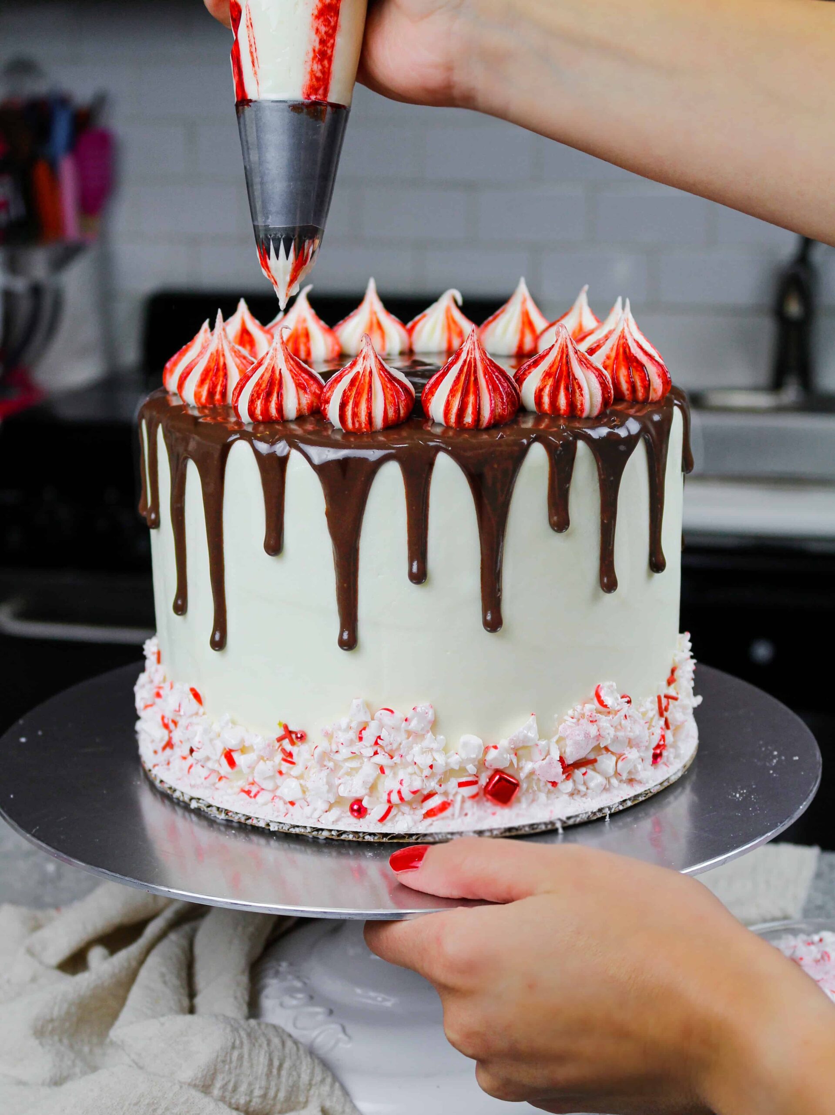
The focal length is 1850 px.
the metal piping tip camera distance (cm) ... 64.8
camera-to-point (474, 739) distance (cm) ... 67.4
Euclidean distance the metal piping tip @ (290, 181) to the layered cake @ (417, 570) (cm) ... 14.4
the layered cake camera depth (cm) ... 66.2
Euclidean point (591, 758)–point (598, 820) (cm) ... 2.4
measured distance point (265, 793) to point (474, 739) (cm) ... 8.4
